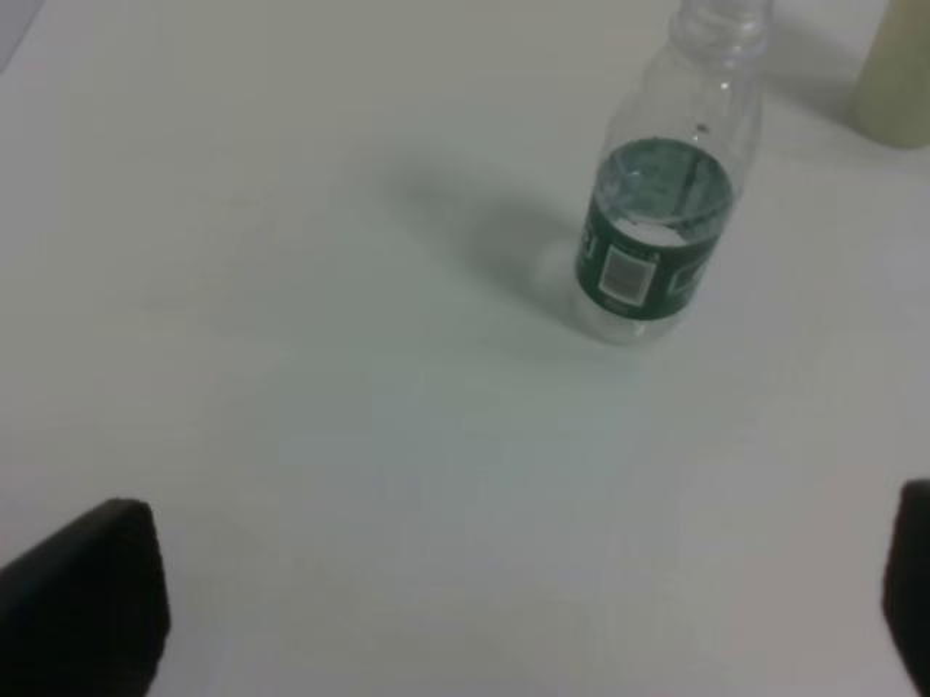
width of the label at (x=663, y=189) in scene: 5.3 cm
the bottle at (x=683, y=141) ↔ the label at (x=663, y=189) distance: 1.9 cm
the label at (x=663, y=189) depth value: 33.7 cm
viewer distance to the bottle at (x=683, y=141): 32.9 cm
